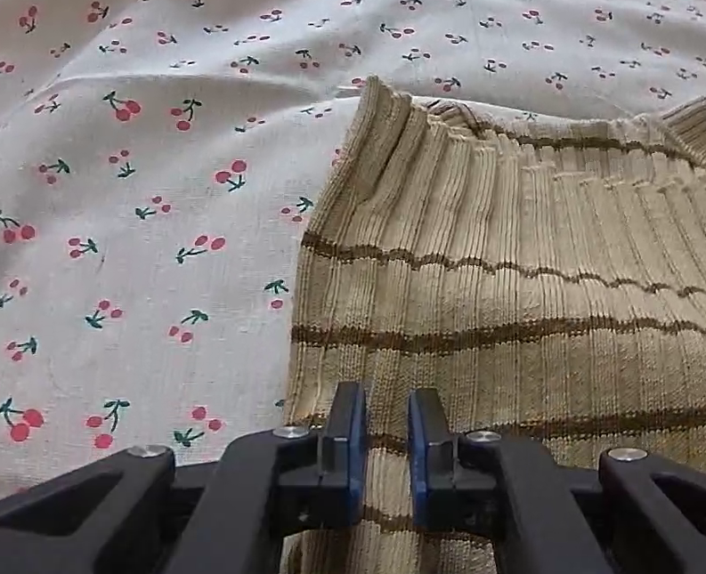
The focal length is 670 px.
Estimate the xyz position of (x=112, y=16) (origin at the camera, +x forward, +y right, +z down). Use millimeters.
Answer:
(351, -144, -157)

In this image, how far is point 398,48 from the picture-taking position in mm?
331

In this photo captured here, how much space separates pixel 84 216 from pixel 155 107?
2.59 inches

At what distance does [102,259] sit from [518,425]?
15.7 centimetres

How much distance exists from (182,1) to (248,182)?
16.8 cm

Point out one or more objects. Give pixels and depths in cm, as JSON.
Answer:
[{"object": "white cherry-print bedsheet", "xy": [43, 182], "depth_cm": 25.1}]

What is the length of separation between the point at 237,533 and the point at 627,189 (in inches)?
8.42

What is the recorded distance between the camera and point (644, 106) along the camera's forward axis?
30.7 centimetres

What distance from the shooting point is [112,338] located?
8.25 inches

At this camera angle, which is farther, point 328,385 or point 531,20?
point 531,20

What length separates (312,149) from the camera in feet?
0.89

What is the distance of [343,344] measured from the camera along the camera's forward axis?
0.18 meters

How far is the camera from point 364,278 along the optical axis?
0.625ft

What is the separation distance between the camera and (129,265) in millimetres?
232

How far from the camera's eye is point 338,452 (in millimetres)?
110

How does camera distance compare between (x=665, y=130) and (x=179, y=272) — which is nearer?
(x=179, y=272)

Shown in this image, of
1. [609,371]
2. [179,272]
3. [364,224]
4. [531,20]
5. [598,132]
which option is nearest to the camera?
[609,371]

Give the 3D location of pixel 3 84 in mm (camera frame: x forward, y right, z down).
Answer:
(326, -199, -111)
